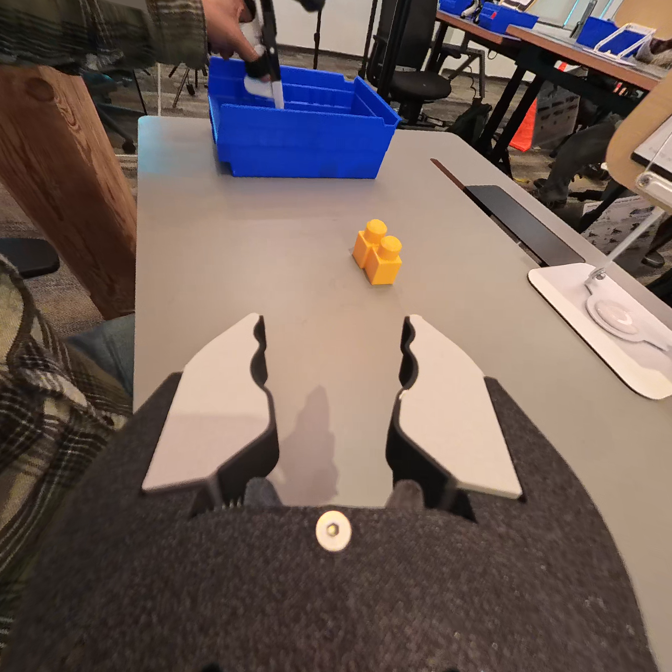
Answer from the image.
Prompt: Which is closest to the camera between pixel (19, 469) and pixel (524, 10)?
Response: Pixel (19, 469).

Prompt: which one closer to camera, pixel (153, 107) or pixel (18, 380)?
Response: Pixel (18, 380).

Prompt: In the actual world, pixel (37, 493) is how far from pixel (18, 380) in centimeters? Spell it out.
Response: Eight centimetres.

